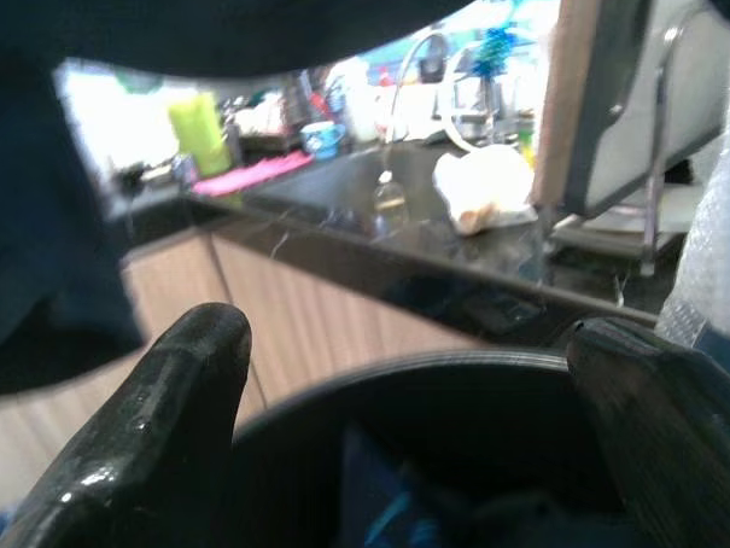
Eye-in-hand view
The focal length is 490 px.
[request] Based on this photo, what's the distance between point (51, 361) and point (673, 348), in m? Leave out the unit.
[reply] 0.315
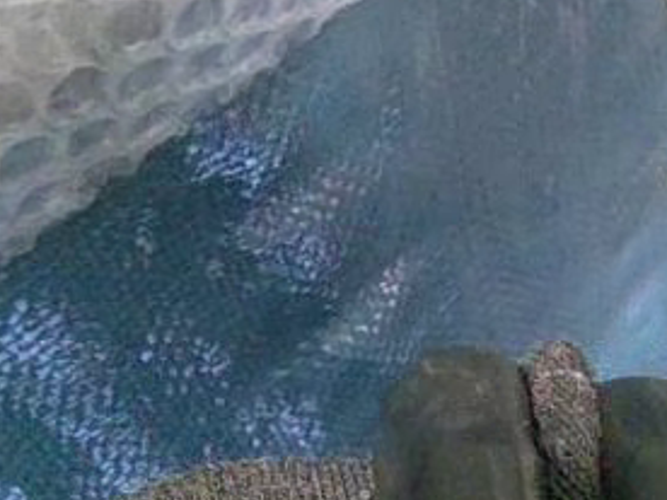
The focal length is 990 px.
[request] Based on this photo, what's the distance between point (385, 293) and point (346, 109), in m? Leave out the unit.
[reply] 0.054
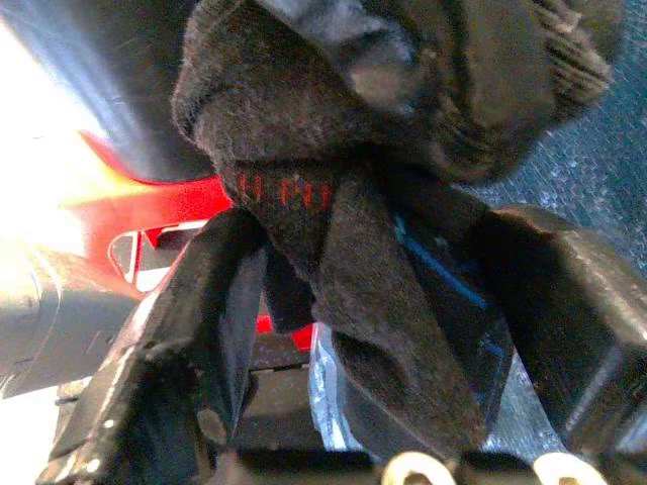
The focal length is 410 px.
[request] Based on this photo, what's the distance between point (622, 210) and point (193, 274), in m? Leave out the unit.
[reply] 0.145
